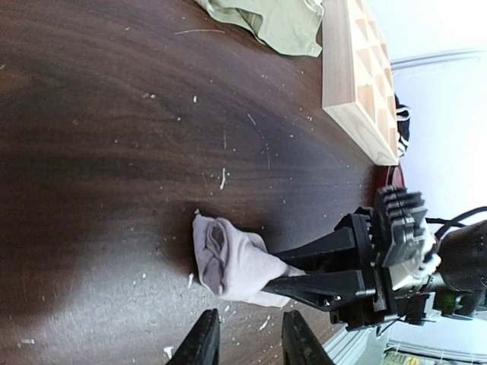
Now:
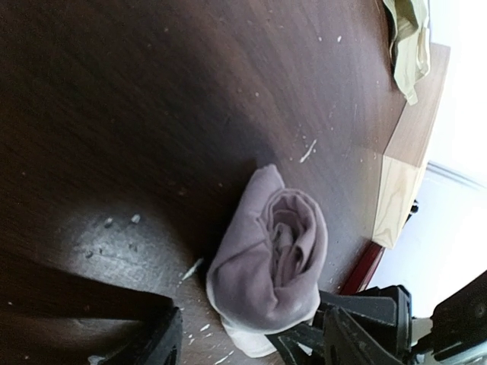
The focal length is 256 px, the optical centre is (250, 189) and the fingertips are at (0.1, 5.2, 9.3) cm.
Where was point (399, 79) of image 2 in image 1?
[290, 47]
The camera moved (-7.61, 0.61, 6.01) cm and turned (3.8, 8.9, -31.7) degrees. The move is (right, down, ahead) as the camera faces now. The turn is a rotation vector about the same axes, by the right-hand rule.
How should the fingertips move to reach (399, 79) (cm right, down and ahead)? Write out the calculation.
Same point in image 1: (290, 47)
Lens distortion: too large to triangulate
Depth ≈ 21.8 cm
Right of the camera ≈ 15.5 cm
Down from the camera ≈ -11.5 cm
From the fingertips = (right, down, depth) − fingertips = (15.5, -11.5, 21.8) − (0.1, 5.2, 9.3) = (15.4, -16.7, 12.5) cm
Is that point where the fingertips would close? no
